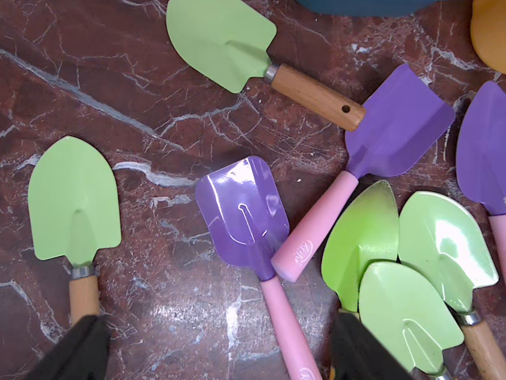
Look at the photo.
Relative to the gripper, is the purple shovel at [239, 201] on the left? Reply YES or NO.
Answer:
NO
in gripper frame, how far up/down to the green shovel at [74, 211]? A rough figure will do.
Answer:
8 centimetres down
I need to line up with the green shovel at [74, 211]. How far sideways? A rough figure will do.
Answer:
12 centimetres to the left
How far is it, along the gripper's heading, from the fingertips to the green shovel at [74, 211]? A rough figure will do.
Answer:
~17 centimetres
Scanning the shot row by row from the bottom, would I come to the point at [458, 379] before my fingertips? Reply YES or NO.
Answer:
YES
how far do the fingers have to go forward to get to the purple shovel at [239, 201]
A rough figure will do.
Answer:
~16 centimetres
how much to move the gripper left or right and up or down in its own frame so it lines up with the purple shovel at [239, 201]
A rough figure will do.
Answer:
2 centimetres to the right, then 7 centimetres down
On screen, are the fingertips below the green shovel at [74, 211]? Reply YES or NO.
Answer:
YES
